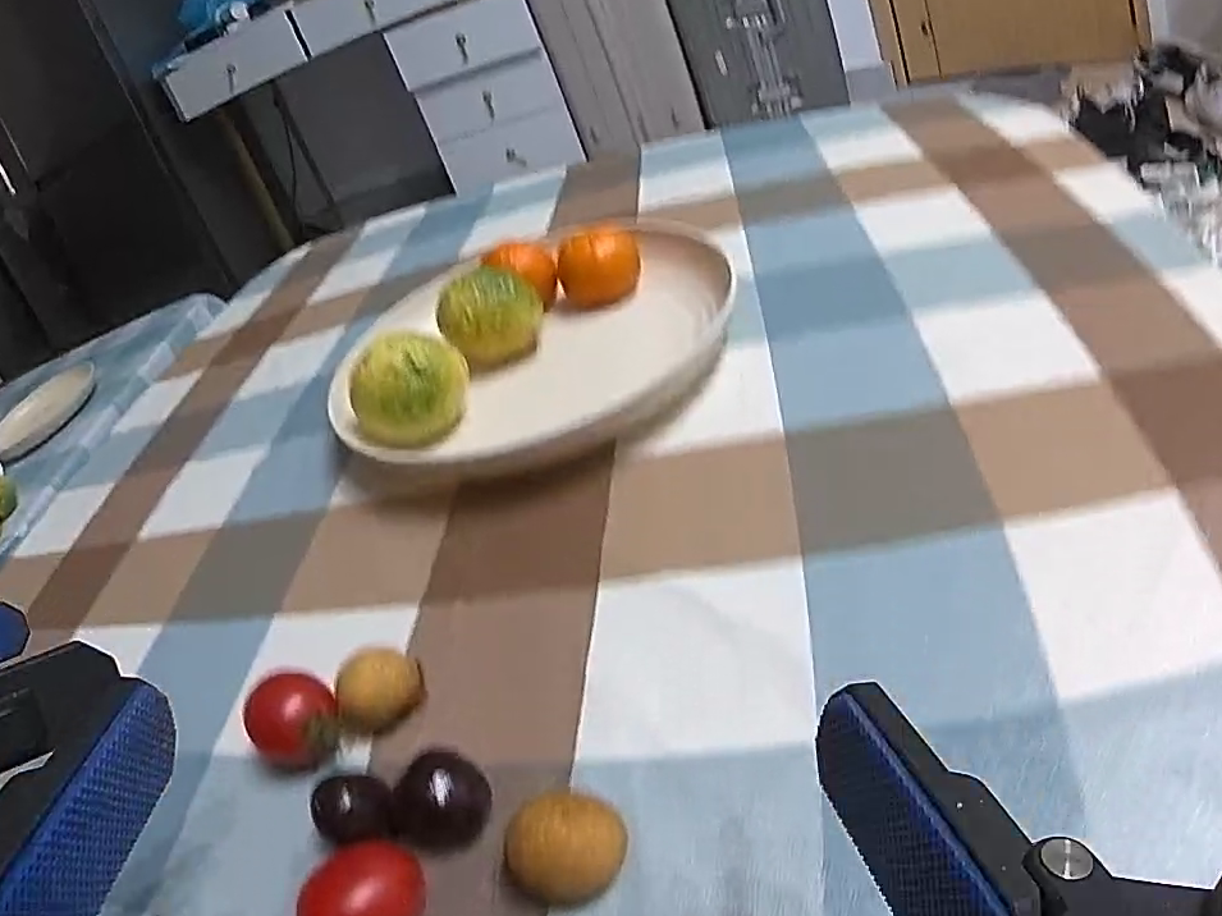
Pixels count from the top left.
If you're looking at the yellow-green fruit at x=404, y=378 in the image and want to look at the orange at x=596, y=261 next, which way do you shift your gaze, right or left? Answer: right
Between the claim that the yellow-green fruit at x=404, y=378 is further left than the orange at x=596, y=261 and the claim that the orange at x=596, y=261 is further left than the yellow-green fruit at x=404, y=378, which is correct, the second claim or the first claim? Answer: the first claim
